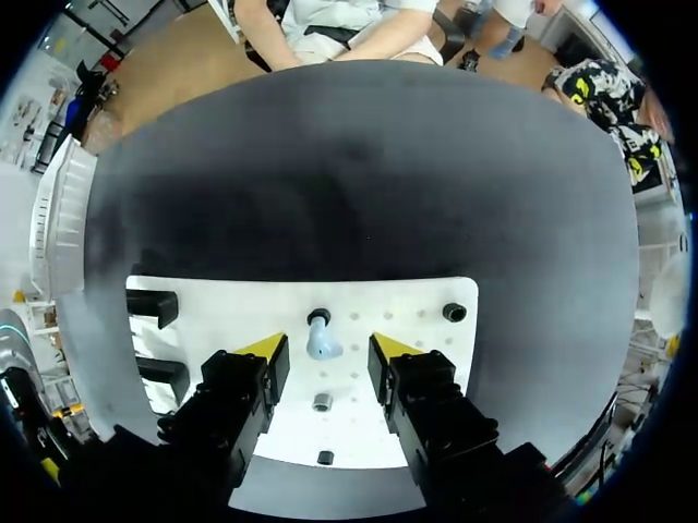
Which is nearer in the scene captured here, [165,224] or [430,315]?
[430,315]

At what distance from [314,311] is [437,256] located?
0.272 ft

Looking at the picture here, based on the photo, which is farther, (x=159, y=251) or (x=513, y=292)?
(x=159, y=251)

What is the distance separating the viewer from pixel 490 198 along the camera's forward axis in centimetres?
13.4

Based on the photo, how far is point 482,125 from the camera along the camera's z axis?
136 millimetres

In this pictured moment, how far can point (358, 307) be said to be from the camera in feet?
0.44

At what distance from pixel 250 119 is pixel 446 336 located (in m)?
0.22

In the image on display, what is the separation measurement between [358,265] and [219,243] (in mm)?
100

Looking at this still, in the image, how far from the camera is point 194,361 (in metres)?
0.14

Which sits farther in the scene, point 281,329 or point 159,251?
point 159,251

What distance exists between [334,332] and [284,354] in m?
0.04

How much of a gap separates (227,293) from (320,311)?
67 mm

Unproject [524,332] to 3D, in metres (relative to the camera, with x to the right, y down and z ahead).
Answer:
(0.143, 0.060, 0.125)

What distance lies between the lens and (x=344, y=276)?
14.3cm

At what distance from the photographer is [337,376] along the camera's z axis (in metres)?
0.13

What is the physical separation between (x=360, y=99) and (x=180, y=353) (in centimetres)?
25.0

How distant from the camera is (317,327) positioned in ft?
0.37

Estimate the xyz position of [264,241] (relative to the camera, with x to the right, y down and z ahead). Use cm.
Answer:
(-4.8, -0.9, 15.0)

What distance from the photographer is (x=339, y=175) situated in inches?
5.76

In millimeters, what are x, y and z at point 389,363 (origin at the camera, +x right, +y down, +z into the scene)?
(21, 43, 82)

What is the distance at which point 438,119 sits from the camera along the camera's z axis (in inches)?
5.52
